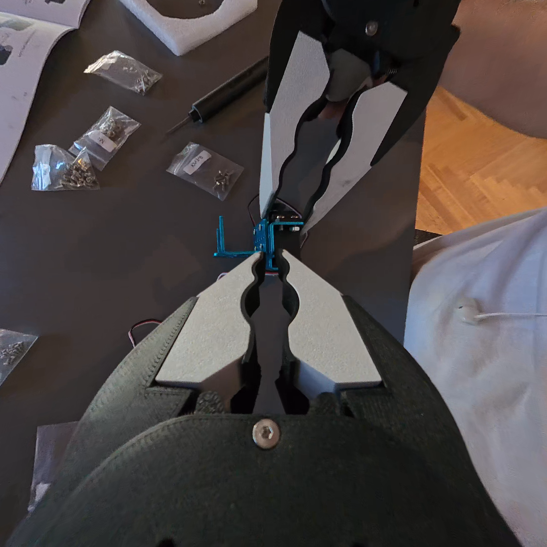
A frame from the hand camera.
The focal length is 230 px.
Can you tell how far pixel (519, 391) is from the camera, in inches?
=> Roughly 4.8 in.
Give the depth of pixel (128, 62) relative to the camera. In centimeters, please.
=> I'd estimate 22.9 cm.
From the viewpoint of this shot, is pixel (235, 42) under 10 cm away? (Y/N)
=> N
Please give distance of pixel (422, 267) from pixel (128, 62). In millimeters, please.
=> Close to 346 mm.
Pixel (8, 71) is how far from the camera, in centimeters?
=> Its depth is about 22.5 cm.
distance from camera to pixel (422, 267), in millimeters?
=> Roughly 205 mm.
